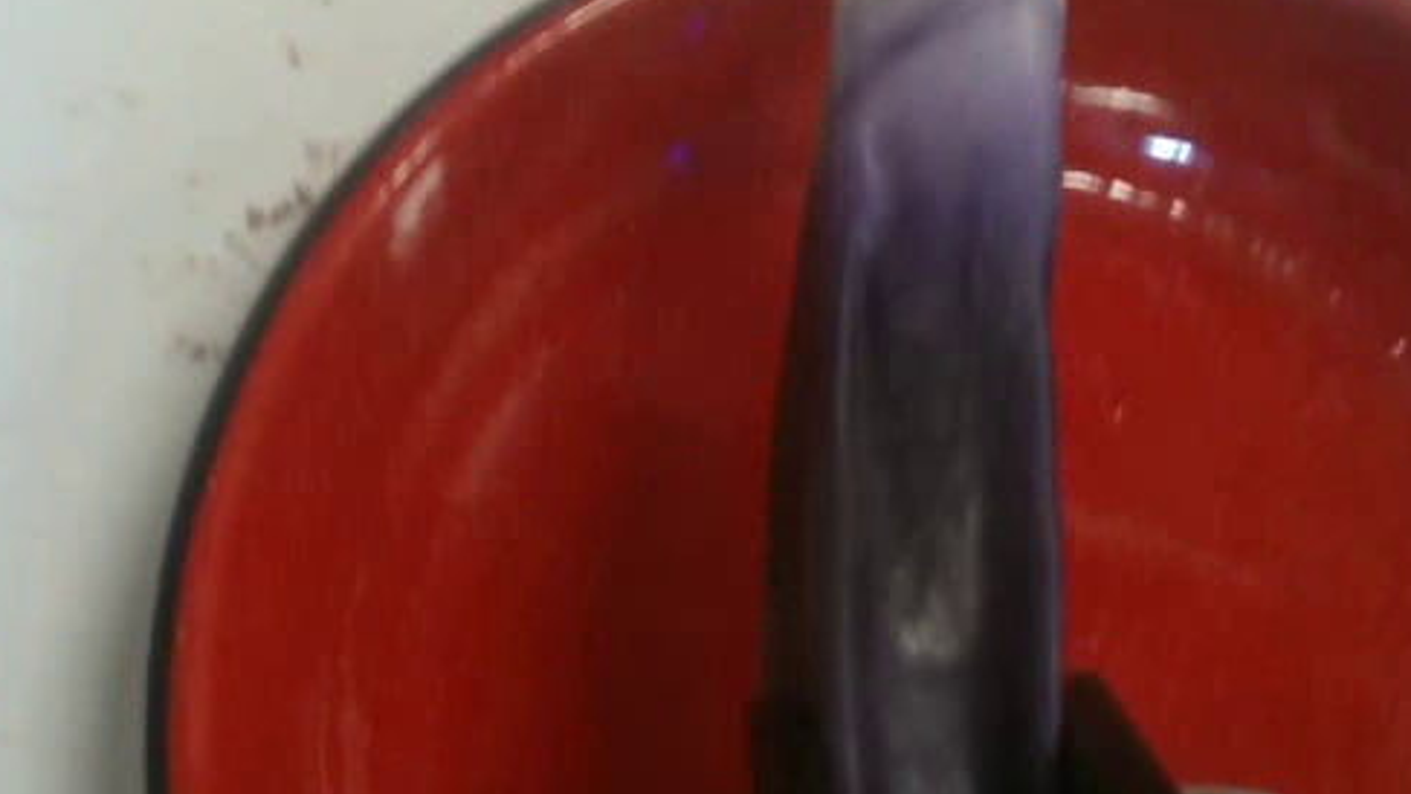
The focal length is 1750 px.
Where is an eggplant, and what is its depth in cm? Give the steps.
Pixel: (911, 688)
Endpoints: (774, 439), (1052, 425)
Size in the image = √((1052 - 774)² + (439 - 425)²) = 278 px
Real size ≈ 2.8 cm
Depth = focal length × real size / size in the image = 1750 × 2.8 / 278 = 17.6 cm
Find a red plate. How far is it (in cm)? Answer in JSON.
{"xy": [459, 595], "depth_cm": 25.6}
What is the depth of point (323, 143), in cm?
28.1
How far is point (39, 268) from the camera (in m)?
0.27
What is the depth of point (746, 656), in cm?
26.0
